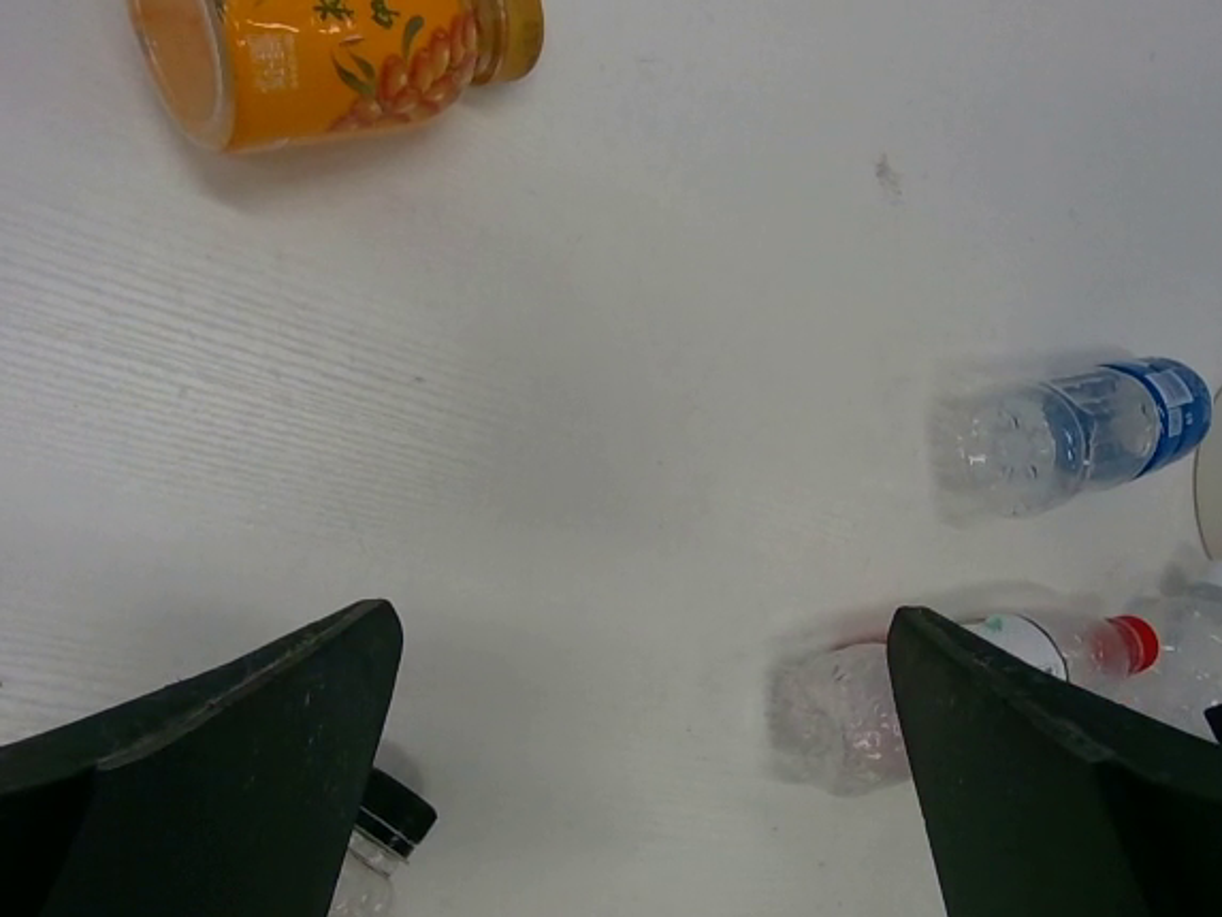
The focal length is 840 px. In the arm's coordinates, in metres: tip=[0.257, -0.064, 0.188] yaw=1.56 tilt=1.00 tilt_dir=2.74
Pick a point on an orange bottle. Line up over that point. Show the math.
Orange bottle: at (252, 73)
Going straight down, the gripper lands at: (415, 574)
Offset right in the image ≈ -0.058 m
Offset up in the image ≈ 0.135 m
Image right, in the arm's axes = (cos(yaw), sin(yaw)) = (cos(1.56), sin(1.56)) = (0.011, 1.000)
Image up, in the arm's axes = (-sin(yaw), cos(yaw)) = (-1.000, 0.011)
Move = offset right * image right + offset up * image up = -0.058 * (0.011, 1.000) + 0.135 * (-1.000, 0.011) = (-0.136, -0.057) m
Target = tip + move = (0.257, -0.064) + (-0.136, -0.057) = (0.121, -0.121) m
Distance to move = sqrt((-0.136)^2 + (-0.057)^2) = 0.147 m
Lined up before the move (within 0.02 m)? 0.147 >= 0.02, so no
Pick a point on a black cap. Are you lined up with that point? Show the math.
Black cap: at (395, 819)
Going straight down, the gripper lands at: (415, 574)
Offset right in the image ≈ -0.012 m
Offset up in the image ≈ -0.079 m
Image right, in the arm's axes = (cos(yaw), sin(yaw)) = (cos(1.56), sin(1.56)) = (0.011, 1.000)
Image up, in the arm's axes = (-sin(yaw), cos(yaw)) = (-1.000, 0.011)
Move = offset right * image right + offset up * image up = -0.012 * (0.011, 1.000) + (-0.079) * (-1.000, 0.011) = (0.079, -0.013) m
Target = tip + move = (0.257, -0.064) + (0.079, -0.013) = (0.336, -0.077) m
Distance to move = sqrt(0.079^2 + (-0.013)^2) = 0.080 m
Lined up (within 0.02 m)? 0.080 >= 0.02, so no
